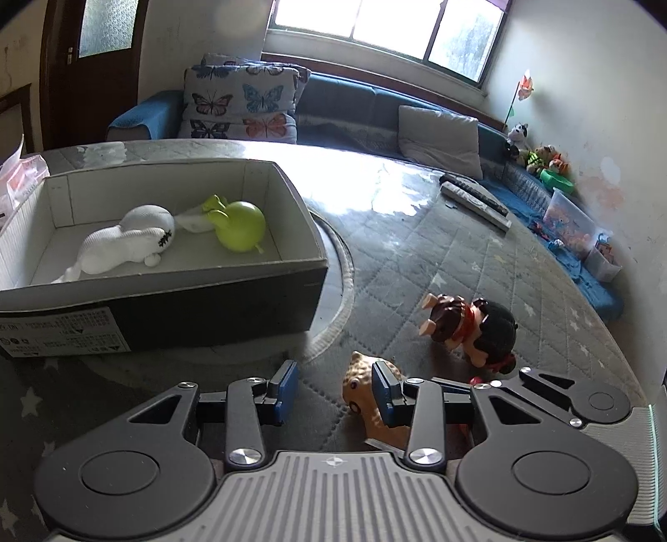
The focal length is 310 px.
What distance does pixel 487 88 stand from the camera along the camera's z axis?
7.407 ft

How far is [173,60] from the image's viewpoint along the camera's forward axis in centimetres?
126.5

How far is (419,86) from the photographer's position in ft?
7.135

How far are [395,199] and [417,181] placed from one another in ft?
0.443

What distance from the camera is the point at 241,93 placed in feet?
4.137

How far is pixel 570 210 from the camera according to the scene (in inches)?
55.58

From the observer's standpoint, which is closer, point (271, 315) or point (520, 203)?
point (271, 315)

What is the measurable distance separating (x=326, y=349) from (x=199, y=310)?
105 millimetres

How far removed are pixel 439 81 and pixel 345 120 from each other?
128.5cm

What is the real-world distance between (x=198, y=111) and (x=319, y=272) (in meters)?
1.531

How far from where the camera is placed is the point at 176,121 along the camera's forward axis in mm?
1235

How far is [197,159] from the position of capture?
0.957 ft

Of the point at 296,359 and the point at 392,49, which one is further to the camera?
the point at 392,49

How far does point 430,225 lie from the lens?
0.444 meters

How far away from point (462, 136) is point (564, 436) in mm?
2133

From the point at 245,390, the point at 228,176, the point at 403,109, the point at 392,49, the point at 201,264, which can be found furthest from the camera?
the point at 392,49

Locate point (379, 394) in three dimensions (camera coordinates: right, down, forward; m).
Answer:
(0.017, 0.041, 0.119)

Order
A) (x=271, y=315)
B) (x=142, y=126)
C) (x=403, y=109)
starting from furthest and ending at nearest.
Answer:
(x=403, y=109)
(x=142, y=126)
(x=271, y=315)

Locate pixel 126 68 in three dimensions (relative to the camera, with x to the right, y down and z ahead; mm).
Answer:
(-1354, -1443, 1236)

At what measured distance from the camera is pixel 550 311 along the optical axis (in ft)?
1.219

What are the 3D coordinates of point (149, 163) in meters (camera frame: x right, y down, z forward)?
(-0.197, -0.136, 0.263)

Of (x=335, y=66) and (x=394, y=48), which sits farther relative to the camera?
(x=394, y=48)

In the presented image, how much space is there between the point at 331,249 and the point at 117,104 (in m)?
2.164
